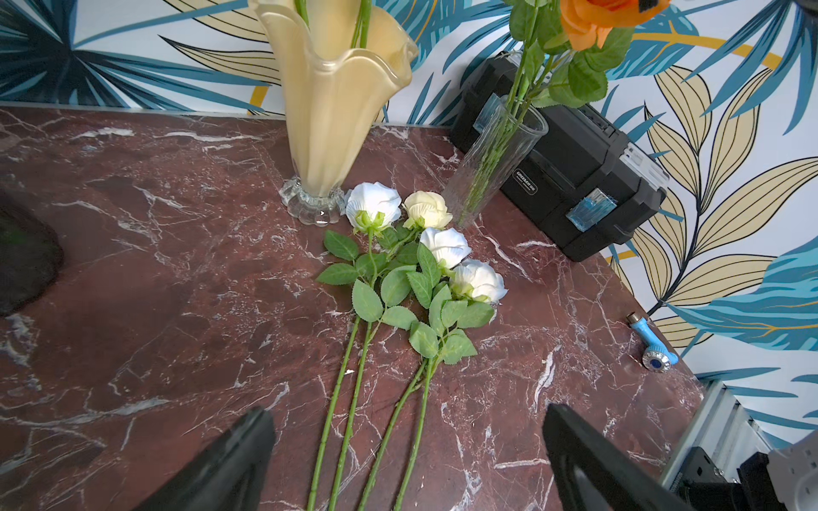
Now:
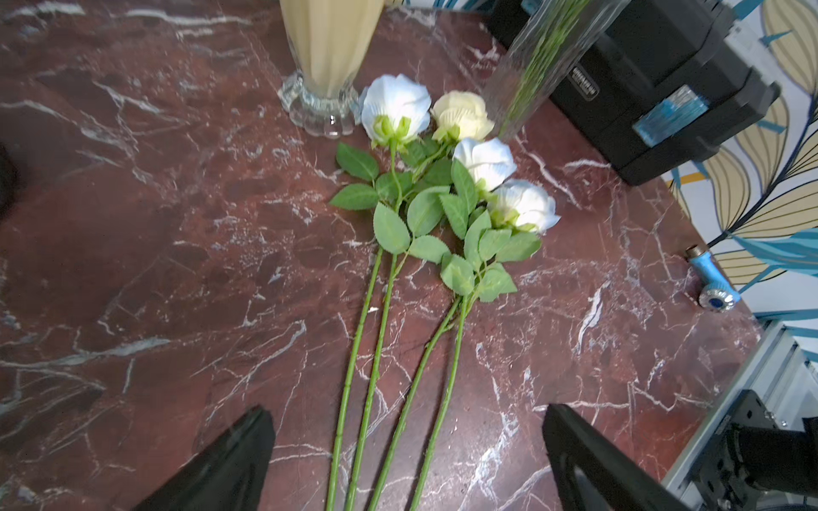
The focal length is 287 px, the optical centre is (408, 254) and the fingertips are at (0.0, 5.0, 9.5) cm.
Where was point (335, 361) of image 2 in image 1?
[313, 420]
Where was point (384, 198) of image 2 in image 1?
[362, 275]
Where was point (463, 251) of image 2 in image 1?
[428, 319]
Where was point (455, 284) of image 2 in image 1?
[421, 348]
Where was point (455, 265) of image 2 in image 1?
[421, 332]
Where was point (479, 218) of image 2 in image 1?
[440, 291]
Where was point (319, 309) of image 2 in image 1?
[301, 372]
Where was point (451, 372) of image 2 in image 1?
[418, 430]
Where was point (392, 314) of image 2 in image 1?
[366, 375]
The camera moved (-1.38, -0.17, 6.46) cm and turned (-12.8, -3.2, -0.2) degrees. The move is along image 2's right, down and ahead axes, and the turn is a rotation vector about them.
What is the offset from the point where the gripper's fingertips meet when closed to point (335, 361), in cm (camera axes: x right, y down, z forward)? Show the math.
Match in image 1: (313, 420)
Lens distortion: small, but non-square pixels can throw off triangulation
Depth ~ 25.7 cm
Right of the camera ~ -6.6 cm
Down from the camera ~ 9.0 cm
From the fingertips = (right, down, depth) - fingertips = (-6.6, 9.0, 25.7) - (0.0, 5.0, 9.5) = (-6.6, 4.0, 16.2) cm
Would the fingertips close on that exact spot? no
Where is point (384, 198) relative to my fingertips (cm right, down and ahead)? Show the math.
Match in image 1: (362, 275)
Lens distortion: small, but non-square pixels can throw off triangulation
Depth ~ 31.8 cm
Right of the camera ~ -2.6 cm
Down from the camera ~ -5.8 cm
From the fingertips = (right, down, depth) - fingertips = (-2.6, -5.8, 31.8) - (0.0, 5.0, 9.5) = (-2.6, -10.8, 22.3) cm
Would the fingertips close on that exact spot? no
